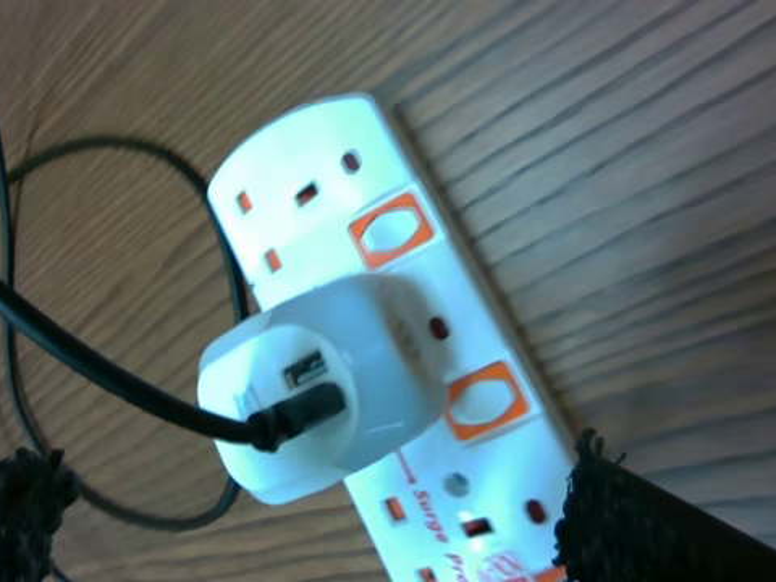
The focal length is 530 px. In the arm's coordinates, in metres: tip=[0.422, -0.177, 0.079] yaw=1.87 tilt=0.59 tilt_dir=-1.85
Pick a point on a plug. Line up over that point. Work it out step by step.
Plug: at (317, 371)
Going straight down, the gripper lands at: (384, 425)
Offset right in the image ~ -0.017 m
Offset up in the image ~ 0.010 m
Image right, in the arm's axes = (cos(yaw), sin(yaw)) = (cos(1.87), sin(1.87)) = (-0.295, 0.956)
Image up, in the arm's axes = (-sin(yaw), cos(yaw)) = (-0.956, -0.295)
Move = offset right * image right + offset up * image up = -0.017 * (-0.295, 0.956) + 0.010 * (-0.956, -0.295) = (-0.005, -0.019) m
Goal = tip + move = (0.422, -0.177) + (-0.005, -0.019) = (0.417, -0.196) m
Distance to move = sqrt((-0.005)**2 + (-0.019)**2) = 0.01965 m
Lined up already (within 0.02 m)? 0.01965 < 0.02, so yes
